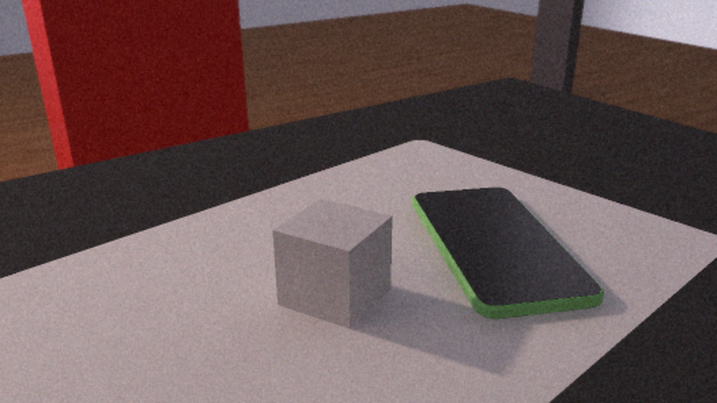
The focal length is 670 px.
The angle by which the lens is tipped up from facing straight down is 66°.
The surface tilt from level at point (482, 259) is 0°.
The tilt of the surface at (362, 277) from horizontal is 90°.
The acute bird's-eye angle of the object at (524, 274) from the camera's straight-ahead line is 10°.
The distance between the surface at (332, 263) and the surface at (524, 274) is 0.12m.
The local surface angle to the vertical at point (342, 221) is 90°.
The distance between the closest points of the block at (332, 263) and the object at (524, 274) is 0.04m.
